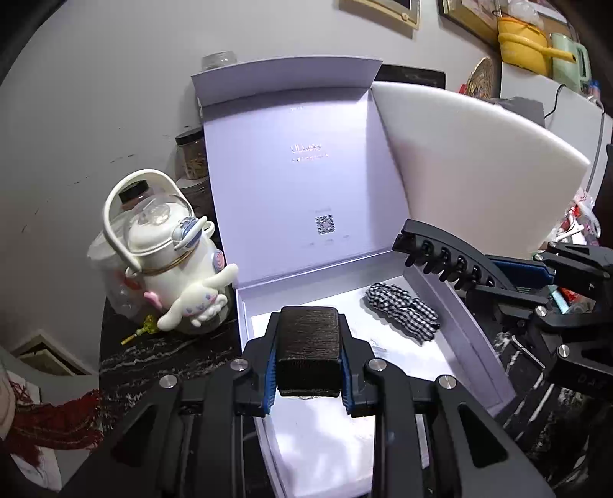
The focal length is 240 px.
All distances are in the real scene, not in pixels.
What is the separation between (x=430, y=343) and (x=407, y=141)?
237 mm

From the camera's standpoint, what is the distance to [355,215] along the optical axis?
257mm

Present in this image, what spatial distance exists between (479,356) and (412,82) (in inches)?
14.03

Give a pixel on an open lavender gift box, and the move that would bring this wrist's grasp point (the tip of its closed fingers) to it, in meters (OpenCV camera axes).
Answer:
(466, 330), offset (0.171, 0.040, 0.069)

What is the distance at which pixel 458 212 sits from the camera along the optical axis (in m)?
0.22

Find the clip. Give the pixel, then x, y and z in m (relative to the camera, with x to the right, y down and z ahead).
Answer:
(452, 257), at (0.084, -0.001, 0.115)

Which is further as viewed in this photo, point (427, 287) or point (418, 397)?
point (427, 287)

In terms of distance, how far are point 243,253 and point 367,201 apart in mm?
149

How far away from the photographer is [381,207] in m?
0.26

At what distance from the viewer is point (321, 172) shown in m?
0.25

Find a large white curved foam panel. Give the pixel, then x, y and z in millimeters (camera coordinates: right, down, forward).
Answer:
(471, 169), at (172, -93, 186)

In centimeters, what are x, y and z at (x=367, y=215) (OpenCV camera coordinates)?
(7.1, -5.0, 25.9)

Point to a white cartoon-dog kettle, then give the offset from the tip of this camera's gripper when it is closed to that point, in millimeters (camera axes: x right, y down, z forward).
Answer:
(172, 261), offset (-117, -33, 55)

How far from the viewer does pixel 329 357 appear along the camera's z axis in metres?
0.08

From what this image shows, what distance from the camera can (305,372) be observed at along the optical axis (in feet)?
0.28

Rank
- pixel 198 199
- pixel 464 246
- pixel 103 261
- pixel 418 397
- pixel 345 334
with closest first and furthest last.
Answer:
1. pixel 418 397
2. pixel 345 334
3. pixel 464 246
4. pixel 103 261
5. pixel 198 199

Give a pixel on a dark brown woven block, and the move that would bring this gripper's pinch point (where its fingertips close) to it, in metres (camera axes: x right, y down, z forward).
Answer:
(308, 345), offset (0.002, -0.001, -0.041)

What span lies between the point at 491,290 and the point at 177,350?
12.55 inches

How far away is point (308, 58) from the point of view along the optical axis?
0.19 meters

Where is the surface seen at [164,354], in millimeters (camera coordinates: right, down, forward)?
(-181, 122, 244)

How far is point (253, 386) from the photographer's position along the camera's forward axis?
0.07 m

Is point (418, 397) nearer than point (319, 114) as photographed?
Yes
